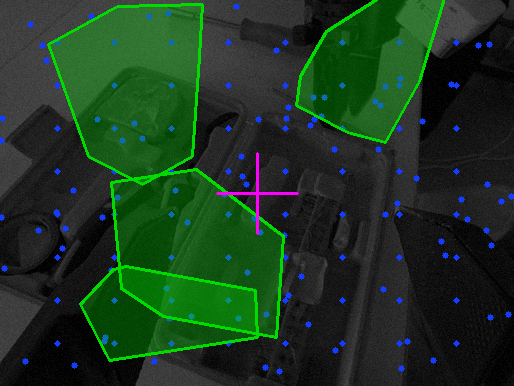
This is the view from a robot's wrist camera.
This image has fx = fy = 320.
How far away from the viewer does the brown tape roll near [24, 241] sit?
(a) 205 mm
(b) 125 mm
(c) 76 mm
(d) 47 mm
a
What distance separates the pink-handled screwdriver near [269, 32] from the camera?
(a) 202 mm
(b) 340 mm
b
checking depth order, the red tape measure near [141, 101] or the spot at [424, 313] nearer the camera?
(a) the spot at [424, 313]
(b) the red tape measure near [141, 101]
a
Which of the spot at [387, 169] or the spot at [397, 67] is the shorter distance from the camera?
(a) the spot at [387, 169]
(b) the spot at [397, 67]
a
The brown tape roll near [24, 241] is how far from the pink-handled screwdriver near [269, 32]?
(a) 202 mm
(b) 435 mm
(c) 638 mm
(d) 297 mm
d
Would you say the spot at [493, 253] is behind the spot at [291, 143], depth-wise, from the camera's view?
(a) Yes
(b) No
b
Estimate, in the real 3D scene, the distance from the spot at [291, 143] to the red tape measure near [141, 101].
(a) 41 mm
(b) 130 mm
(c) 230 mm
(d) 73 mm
b
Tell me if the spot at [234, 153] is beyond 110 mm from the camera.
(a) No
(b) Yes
b
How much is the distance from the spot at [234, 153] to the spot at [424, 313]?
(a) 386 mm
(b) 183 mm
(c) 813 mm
b
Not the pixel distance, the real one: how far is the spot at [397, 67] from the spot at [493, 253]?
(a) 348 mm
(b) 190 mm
a
